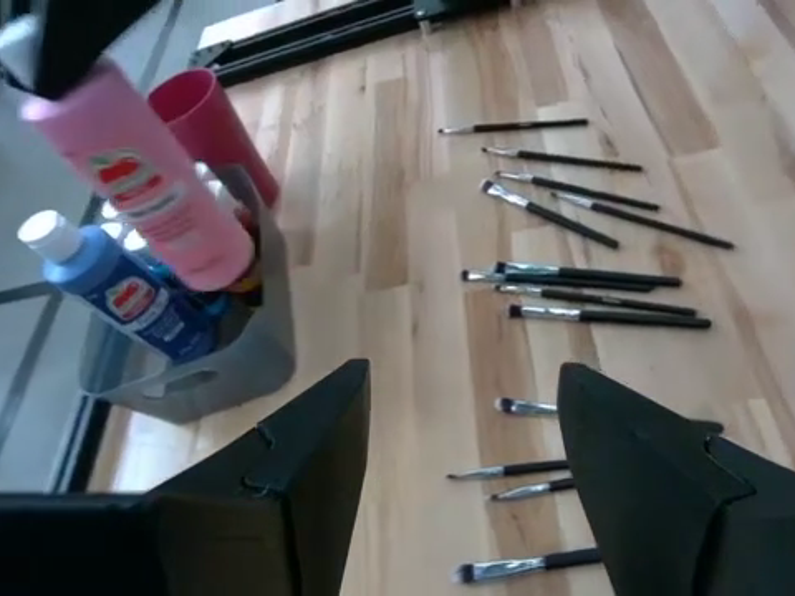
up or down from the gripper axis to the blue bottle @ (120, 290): down
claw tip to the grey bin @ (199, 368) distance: 30.3 cm
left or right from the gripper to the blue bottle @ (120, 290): left
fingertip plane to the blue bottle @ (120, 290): 25.7 cm
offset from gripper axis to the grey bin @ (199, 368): left 16.0 cm; down 11.2 cm
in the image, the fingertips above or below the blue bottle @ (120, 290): below
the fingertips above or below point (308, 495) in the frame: above
